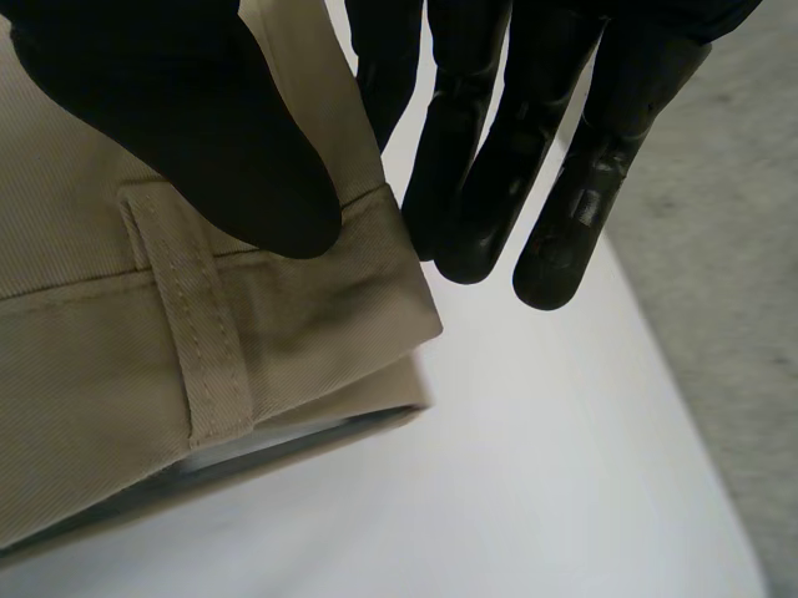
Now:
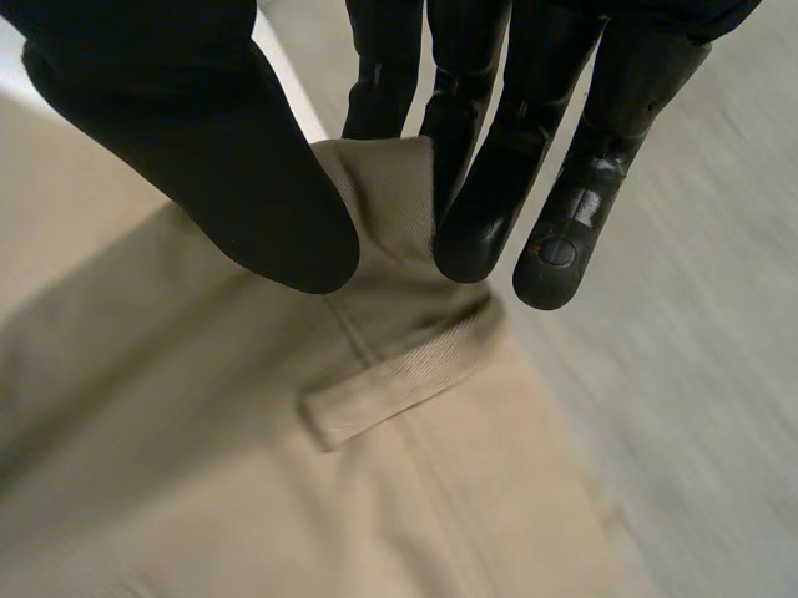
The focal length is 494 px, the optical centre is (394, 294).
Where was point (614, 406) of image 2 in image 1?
[779, 221]
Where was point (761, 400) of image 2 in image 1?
out of view
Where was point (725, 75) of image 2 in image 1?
out of view
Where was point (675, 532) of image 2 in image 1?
out of view
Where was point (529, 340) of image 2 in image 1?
[681, 151]
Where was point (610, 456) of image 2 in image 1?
[765, 276]
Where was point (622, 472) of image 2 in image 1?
[777, 293]
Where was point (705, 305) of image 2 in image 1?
out of view
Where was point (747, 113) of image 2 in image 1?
out of view
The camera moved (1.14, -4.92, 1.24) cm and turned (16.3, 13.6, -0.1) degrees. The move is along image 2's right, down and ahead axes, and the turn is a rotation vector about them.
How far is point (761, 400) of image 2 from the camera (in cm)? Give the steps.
Match in image 1: out of view, so can't triangulate
Depth by eye: about 50.2 cm
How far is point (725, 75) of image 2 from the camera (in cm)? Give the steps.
Match in image 1: out of view, so can't triangulate
Depth by eye: about 54.0 cm
